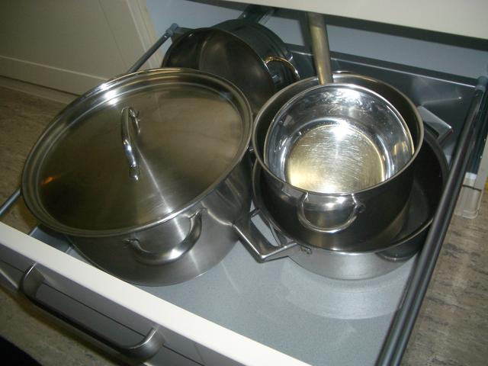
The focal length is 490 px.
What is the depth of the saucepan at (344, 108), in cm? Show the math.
Edges: (337, 72), (337, 248)
True size ≈ 26.9 cm
Size in the image = 248 - 72 = 176 px
Distance from the camera = focal length * true size / size in the image = 490 * 26.9 / 176 = 74.9 cm
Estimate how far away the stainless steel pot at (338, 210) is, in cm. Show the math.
Edges: (338, 72), (338, 248)
True size ≈ 26.9 cm
Size in the image = 248 - 72 = 176 px
Distance from the camera = focal length * true size / size in the image = 490 * 26.9 / 176 = 74.9 cm
